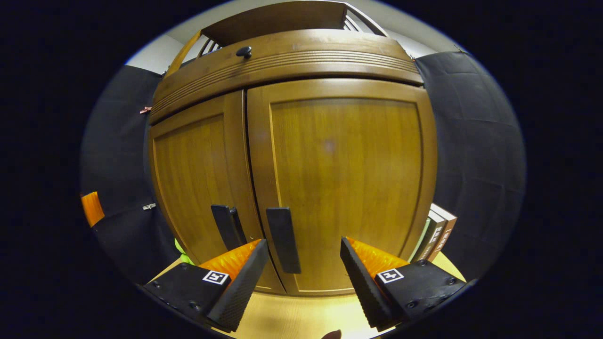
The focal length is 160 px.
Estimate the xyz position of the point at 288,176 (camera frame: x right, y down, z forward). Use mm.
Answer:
(-18, 5, 197)

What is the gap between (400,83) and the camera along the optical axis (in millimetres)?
158

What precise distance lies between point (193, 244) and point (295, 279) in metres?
0.26

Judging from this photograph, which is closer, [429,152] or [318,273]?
[429,152]

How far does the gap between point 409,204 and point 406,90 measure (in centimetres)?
19.9

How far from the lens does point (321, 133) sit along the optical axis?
18.1 centimetres

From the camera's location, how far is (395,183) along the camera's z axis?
0.18 metres

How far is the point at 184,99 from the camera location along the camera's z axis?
7.14 inches

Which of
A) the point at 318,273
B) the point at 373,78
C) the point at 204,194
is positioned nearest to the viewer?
the point at 373,78

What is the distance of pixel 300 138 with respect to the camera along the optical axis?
0.18 metres

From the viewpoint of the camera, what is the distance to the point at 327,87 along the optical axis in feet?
0.54

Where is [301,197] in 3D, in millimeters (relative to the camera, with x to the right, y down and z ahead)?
(-1, 37, 202)

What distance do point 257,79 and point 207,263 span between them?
0.820ft

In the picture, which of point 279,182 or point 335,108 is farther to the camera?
point 279,182

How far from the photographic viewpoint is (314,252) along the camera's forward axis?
22.4 cm

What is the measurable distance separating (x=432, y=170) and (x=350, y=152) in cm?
14.5

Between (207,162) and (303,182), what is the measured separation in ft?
0.51

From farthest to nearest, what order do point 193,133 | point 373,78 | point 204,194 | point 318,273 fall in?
point 318,273, point 204,194, point 193,133, point 373,78

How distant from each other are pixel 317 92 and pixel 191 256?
51.7cm

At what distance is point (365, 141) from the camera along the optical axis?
0.581 feet

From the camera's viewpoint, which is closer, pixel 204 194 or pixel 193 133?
pixel 193 133

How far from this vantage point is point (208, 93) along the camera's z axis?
179 mm

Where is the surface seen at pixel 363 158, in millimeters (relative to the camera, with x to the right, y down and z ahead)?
(79, -22, 182)
